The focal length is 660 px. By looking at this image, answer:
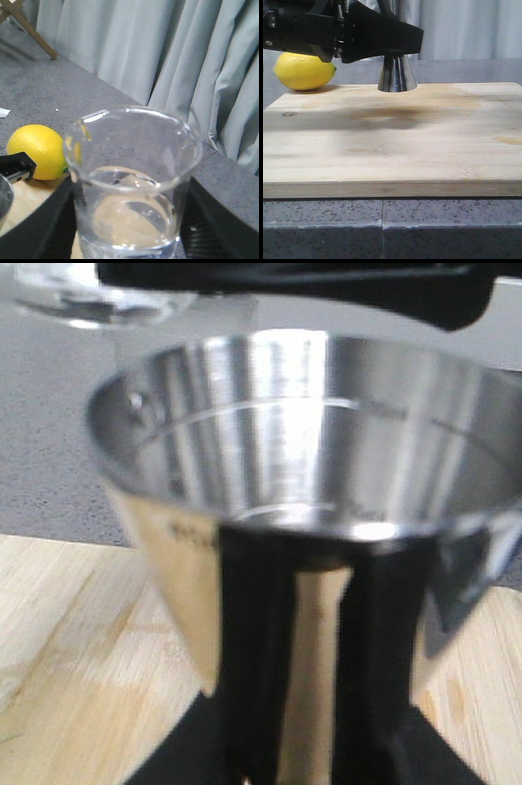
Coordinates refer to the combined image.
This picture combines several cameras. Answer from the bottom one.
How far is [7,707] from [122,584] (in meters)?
0.079

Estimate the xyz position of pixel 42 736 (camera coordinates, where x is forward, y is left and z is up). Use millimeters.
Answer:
(232, 73, -71)

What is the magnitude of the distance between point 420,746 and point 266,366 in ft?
0.246

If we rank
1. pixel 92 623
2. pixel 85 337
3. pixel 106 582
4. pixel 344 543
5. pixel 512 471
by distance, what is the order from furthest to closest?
pixel 85 337
pixel 106 582
pixel 92 623
pixel 512 471
pixel 344 543

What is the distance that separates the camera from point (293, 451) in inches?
5.21

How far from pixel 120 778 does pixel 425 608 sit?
17.6cm

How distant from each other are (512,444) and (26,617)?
0.227m

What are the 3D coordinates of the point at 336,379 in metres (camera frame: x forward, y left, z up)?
(0.127, -0.015, 0.028)

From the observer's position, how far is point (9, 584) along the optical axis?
0.303 meters

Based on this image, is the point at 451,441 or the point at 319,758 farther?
the point at 451,441

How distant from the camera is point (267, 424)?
129 mm

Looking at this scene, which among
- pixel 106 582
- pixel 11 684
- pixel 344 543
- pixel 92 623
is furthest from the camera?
pixel 106 582

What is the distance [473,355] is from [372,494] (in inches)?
26.98

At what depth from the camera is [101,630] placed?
279 mm

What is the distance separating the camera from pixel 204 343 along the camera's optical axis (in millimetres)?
120

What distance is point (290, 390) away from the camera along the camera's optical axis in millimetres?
127

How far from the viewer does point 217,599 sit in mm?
70

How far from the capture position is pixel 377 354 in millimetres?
124

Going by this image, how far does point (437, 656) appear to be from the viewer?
7.8 centimetres

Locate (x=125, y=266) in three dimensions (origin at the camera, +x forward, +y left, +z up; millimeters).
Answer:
(100, 20, 38)

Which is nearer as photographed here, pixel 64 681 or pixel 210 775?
pixel 210 775

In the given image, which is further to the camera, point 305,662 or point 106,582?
point 106,582

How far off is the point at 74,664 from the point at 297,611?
0.214m
